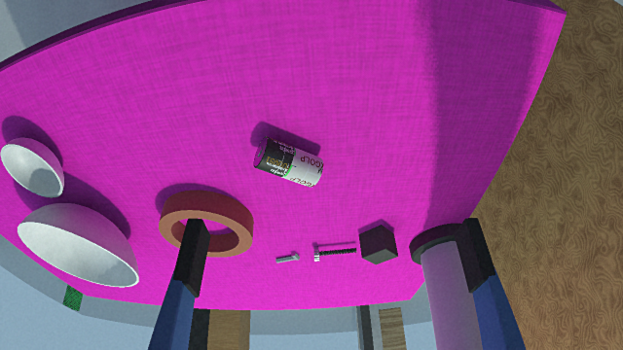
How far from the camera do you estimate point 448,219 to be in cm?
35.2

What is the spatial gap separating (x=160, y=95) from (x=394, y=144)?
7.49 inches

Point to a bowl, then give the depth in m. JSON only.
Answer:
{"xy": [33, 166], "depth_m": 0.240}

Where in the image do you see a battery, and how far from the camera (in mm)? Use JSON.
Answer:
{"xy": [288, 162], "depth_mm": 230}

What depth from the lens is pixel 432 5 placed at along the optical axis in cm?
15.8

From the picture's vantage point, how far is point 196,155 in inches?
9.89

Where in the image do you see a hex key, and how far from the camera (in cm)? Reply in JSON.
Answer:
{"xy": [287, 258], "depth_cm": 40.1}

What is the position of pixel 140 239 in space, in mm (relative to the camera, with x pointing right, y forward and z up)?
(-234, 369, -89)

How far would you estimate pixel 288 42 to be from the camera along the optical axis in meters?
0.18

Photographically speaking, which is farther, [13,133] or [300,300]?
[300,300]

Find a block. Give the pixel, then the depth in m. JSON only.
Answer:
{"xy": [378, 245], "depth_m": 0.339}

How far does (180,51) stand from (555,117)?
0.51 meters

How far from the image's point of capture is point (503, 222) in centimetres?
55.1

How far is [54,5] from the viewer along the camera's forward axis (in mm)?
642

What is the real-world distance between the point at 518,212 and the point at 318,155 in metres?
0.47

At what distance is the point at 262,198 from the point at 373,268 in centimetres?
24.5

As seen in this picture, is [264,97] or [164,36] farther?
[264,97]

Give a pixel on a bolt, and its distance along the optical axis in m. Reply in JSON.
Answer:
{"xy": [329, 252], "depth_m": 0.379}

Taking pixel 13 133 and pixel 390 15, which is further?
pixel 13 133

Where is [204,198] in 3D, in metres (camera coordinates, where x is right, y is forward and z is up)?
(-0.103, 0.283, -0.023)

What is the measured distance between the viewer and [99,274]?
0.36m

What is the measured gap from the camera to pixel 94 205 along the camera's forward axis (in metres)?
0.31
